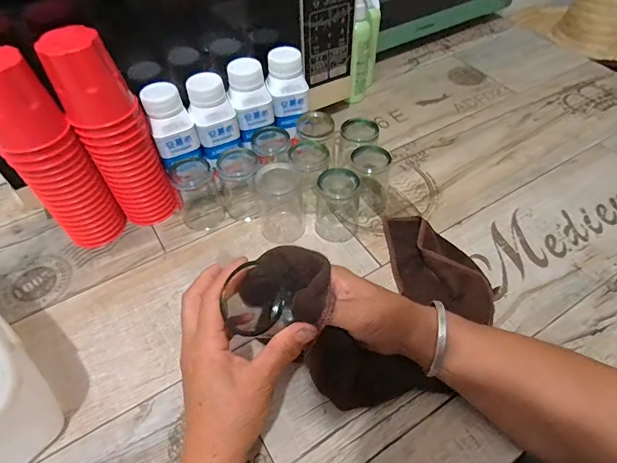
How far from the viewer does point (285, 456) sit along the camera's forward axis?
12.73 inches

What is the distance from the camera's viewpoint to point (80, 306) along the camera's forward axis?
41.8 centimetres

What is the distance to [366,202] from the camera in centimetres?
51.2

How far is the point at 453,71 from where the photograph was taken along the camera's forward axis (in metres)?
0.695

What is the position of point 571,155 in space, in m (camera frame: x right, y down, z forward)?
(0.376, -0.109, 0.560)

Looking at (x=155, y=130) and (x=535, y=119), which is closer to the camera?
(x=155, y=130)

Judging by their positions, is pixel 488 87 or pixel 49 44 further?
pixel 488 87

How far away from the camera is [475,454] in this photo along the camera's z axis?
1.043ft

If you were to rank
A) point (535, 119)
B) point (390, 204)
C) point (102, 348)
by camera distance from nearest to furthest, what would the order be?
point (102, 348)
point (390, 204)
point (535, 119)

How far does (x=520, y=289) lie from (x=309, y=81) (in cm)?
37.3

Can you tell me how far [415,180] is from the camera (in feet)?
1.738

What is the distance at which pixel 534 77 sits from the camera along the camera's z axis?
2.252 feet

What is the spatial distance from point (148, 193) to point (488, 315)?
0.393 meters

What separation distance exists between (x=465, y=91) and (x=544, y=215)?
0.901 ft

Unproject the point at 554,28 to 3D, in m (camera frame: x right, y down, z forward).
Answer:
(0.543, -0.446, 0.880)

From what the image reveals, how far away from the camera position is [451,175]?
0.533 m

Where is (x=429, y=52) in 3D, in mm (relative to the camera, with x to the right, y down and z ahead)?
(224, -331, 742)

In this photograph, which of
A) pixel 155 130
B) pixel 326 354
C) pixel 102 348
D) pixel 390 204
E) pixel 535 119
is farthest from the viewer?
pixel 535 119

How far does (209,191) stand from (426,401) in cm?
34.7

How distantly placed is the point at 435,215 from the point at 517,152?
189 mm

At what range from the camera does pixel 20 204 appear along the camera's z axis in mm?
513

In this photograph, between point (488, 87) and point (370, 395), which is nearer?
point (370, 395)

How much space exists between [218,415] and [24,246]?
1.205 feet
